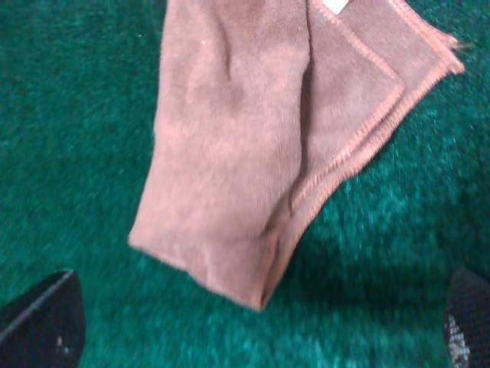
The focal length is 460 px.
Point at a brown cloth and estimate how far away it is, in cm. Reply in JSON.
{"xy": [283, 93], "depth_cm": 21.4}
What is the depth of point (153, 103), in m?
0.26
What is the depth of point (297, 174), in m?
0.22
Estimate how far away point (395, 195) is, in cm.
25.2
